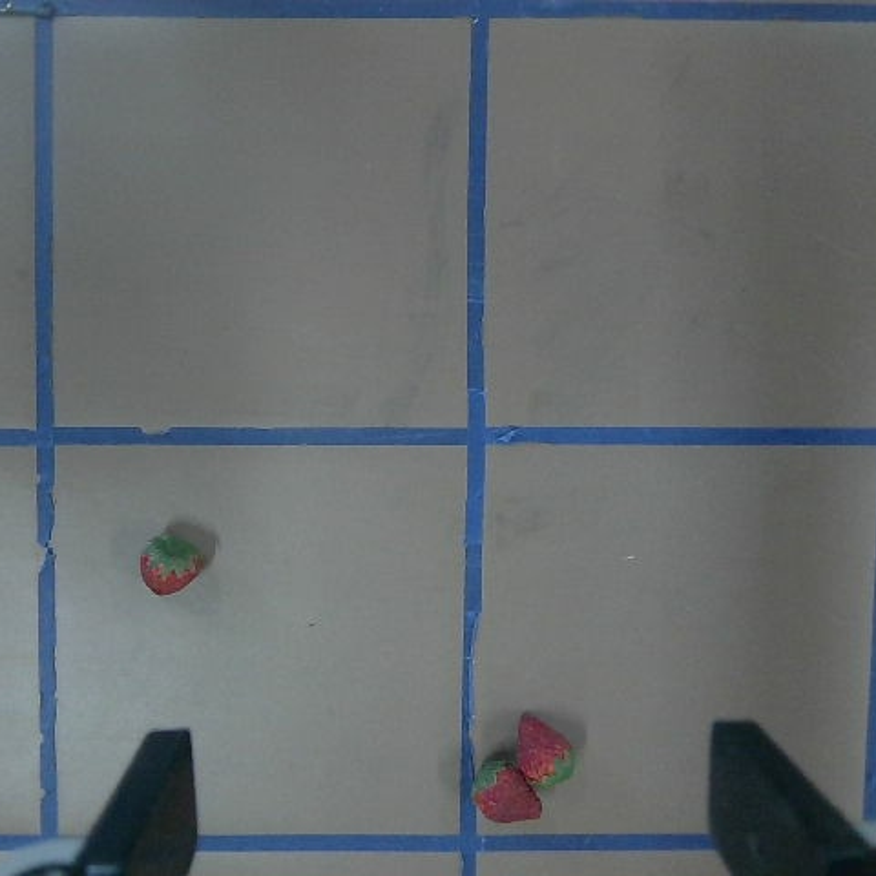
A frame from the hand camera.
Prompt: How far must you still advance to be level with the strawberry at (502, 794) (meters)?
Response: 0.291 meters.

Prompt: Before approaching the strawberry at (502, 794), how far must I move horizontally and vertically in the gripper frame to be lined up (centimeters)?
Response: 5.1 centimeters to the right; 16.8 centimeters down.

